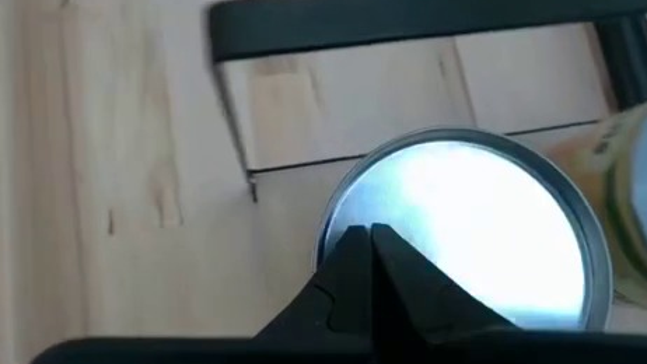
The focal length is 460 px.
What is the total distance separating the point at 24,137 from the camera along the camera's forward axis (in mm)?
243

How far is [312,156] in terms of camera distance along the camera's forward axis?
0.26 meters

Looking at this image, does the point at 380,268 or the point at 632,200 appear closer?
the point at 380,268

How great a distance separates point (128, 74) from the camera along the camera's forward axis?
25.5cm

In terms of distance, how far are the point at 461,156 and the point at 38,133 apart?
0.23 meters

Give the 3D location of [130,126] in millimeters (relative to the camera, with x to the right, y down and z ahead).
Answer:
(-107, -31, 250)

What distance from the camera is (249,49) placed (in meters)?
0.07

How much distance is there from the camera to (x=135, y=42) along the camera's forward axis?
0.26 m

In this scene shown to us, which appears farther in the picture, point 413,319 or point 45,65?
point 45,65

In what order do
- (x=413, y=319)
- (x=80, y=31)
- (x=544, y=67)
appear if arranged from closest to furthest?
(x=413, y=319)
(x=80, y=31)
(x=544, y=67)

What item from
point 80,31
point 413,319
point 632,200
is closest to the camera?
point 413,319

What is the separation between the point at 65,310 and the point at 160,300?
0.156 ft

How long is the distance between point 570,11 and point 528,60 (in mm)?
225

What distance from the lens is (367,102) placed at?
0.27 meters

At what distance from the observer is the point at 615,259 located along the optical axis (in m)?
0.13

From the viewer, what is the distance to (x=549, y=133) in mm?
275

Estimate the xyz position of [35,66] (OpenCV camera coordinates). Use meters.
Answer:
(-0.162, -0.065, 0.250)

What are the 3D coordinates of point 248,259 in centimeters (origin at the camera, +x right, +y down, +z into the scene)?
(-4.0, 4.1, 24.4)

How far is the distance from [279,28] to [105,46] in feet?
0.73

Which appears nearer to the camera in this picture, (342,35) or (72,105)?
(342,35)

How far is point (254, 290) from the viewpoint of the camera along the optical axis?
24.2 centimetres

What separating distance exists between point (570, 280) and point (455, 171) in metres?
0.04
